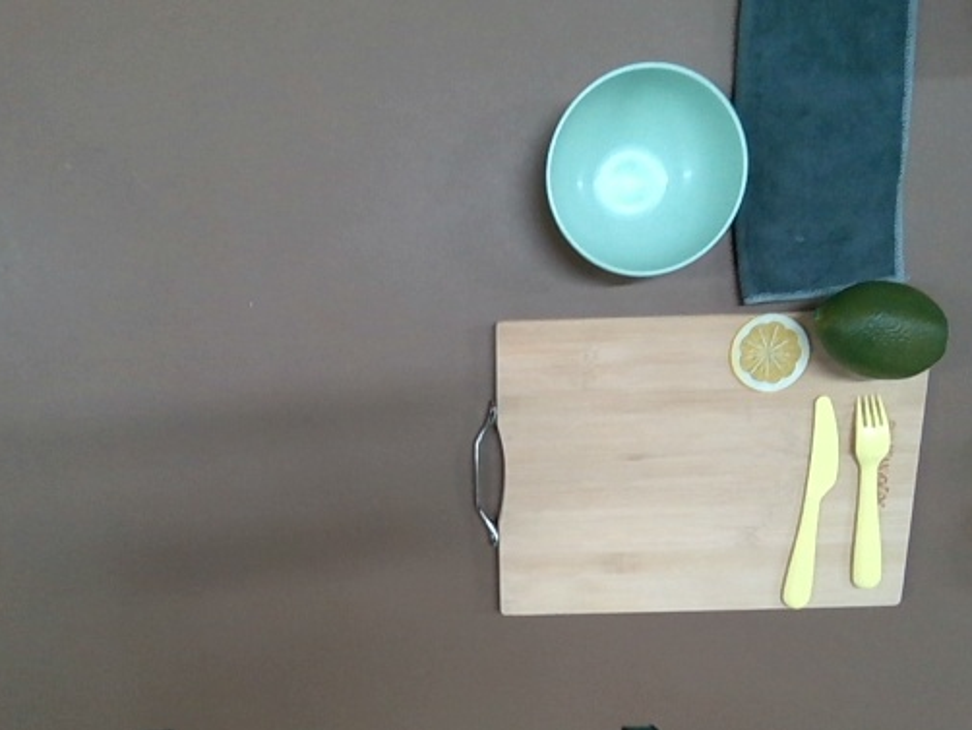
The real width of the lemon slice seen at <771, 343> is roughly 0.058 metres.
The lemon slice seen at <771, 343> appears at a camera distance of 0.557 metres.
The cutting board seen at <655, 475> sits 0.585 metres from the camera.
